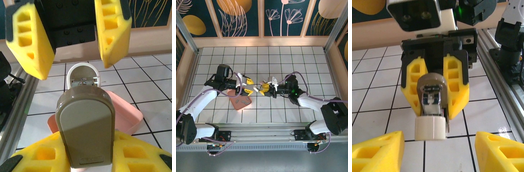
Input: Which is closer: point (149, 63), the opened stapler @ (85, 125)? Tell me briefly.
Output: The opened stapler @ (85, 125), by the look of it.
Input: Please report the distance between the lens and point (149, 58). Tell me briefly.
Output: The depth is 63.0 centimetres.
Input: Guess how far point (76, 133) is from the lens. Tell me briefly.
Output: 7.0 centimetres, roughly.
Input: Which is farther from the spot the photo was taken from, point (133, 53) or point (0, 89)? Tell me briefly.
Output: Looks like point (133, 53).
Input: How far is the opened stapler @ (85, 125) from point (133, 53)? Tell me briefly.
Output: About 72.7 centimetres apart.
